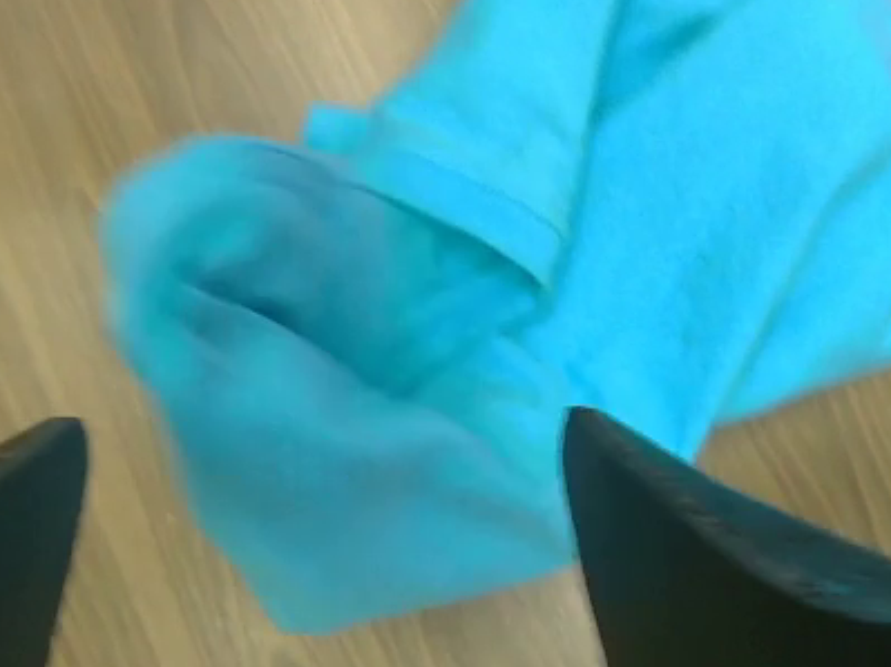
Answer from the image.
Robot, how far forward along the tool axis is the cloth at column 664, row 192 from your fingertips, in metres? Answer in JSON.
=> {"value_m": 0.132}
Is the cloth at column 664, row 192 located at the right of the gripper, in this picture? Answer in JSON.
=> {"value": true}
